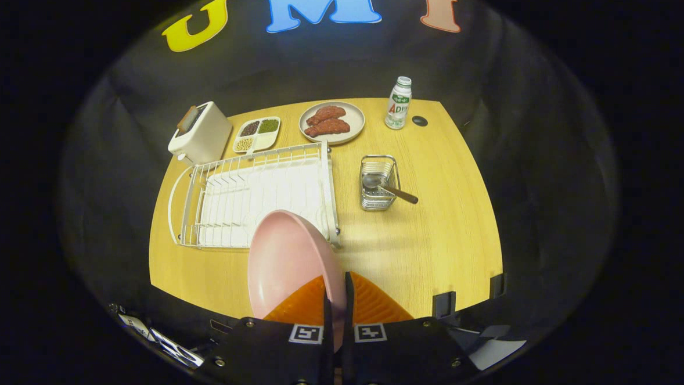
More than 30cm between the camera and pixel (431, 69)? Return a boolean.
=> true
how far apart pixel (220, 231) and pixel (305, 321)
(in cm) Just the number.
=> 46.2
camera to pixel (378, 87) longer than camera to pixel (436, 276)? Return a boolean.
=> true
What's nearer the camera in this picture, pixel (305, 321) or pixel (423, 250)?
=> pixel (305, 321)
